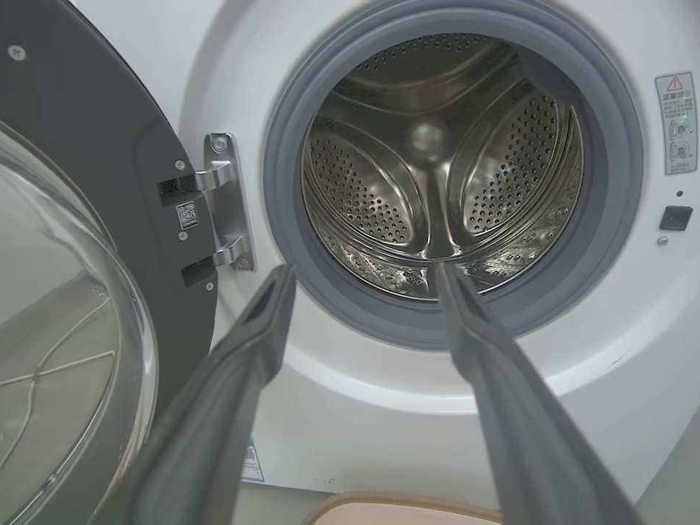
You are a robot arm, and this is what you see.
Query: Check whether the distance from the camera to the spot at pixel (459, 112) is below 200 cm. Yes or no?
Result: yes
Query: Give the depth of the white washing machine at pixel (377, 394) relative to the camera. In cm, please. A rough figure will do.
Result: 44 cm
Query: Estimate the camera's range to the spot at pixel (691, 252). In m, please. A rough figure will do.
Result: 0.30 m
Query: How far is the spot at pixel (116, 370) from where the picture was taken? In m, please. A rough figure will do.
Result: 0.26 m
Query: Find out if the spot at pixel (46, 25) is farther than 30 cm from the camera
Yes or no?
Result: no
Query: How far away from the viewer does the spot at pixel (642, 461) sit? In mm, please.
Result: 422 mm
